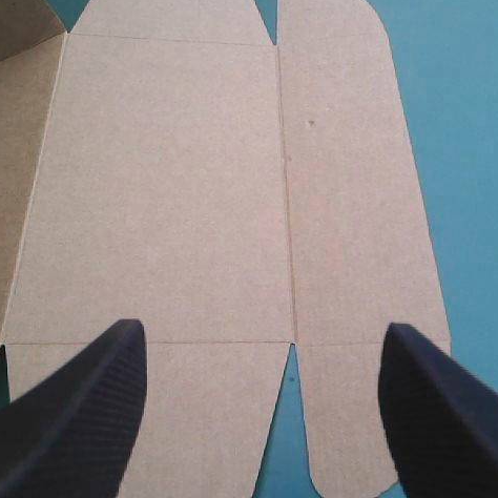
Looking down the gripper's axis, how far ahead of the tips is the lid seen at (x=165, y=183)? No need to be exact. For the fingertips to be even with the lid seen at (x=165, y=183), the arm must advance 0.28 m.
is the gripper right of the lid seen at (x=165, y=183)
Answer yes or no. Yes
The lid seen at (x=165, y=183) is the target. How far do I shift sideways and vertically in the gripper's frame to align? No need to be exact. To center the lid seen at (x=165, y=183) on the tool axis, the gripper moves 0.07 m to the left and 0.04 m down.
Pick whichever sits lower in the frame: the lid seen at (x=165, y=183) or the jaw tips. In the frame, the jaw tips appear lower than the lid seen at (x=165, y=183).
